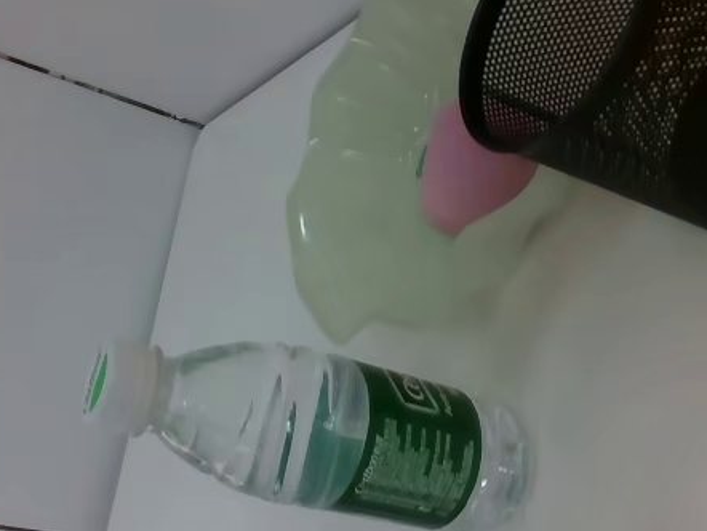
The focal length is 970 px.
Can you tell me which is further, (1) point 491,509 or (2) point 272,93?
(2) point 272,93

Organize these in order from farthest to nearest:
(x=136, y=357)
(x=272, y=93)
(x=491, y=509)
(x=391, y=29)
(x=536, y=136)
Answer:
1. (x=272, y=93)
2. (x=391, y=29)
3. (x=491, y=509)
4. (x=136, y=357)
5. (x=536, y=136)

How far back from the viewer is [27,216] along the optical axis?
2.835 feet

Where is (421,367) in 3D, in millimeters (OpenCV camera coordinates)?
(34, 51, 488)

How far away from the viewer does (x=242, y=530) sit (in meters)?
0.618

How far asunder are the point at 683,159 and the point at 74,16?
0.590 metres

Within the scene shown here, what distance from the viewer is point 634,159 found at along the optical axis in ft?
0.944

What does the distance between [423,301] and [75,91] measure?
0.573 metres

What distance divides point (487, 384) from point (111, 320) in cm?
54.0

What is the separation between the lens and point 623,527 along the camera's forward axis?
0.347 m

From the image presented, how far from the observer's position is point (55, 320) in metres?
0.869

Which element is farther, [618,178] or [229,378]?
[229,378]

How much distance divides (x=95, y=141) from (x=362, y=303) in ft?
1.712

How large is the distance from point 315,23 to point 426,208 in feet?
1.019

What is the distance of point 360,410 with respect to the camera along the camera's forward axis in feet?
1.178

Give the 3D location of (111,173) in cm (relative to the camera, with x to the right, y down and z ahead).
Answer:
(-22.7, -8.6, 90.4)

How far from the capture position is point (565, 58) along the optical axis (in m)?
0.326

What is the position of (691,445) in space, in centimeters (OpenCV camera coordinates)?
(11.3, 6.1, 33.1)

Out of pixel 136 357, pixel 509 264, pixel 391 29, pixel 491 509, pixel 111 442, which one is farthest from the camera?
pixel 111 442

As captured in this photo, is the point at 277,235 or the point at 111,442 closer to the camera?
the point at 277,235

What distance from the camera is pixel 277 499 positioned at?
360mm

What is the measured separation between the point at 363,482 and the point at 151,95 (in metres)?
0.613

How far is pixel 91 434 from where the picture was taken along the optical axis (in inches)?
34.58
